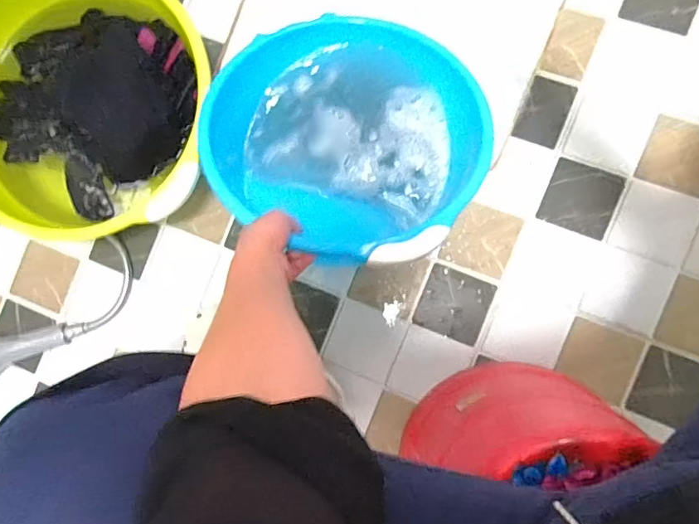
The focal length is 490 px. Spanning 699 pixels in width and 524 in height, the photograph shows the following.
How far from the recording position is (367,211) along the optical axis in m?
0.682

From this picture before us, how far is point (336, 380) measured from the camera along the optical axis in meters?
0.701

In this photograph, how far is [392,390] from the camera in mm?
723

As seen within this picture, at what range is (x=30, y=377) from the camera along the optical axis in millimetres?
711

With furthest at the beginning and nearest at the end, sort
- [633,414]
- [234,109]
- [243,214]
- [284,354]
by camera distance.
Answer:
[633,414], [234,109], [243,214], [284,354]

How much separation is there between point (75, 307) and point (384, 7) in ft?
2.290

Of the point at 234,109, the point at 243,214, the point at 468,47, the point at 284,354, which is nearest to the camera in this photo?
the point at 284,354

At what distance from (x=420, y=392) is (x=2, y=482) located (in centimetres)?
56.0

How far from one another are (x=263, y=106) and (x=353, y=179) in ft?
0.537

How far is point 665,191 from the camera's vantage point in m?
0.739

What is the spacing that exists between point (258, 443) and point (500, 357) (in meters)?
0.578

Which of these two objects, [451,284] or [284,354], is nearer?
[284,354]

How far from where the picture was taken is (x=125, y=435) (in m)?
0.333

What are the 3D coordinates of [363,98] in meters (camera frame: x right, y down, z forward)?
(0.016, -0.220, 0.674)

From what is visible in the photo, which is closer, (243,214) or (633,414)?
(243,214)

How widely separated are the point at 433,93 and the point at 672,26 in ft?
1.219

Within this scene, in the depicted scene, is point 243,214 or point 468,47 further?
point 468,47

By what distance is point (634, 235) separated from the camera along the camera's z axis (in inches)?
29.06

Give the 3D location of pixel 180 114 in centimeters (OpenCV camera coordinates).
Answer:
(-22.1, -19.2, 61.9)

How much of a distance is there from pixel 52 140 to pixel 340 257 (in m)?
0.438

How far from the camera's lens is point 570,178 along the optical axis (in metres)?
0.742

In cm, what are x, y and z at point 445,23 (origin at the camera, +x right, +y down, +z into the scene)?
(14.8, -37.8, 81.6)

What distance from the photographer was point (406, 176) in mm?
670
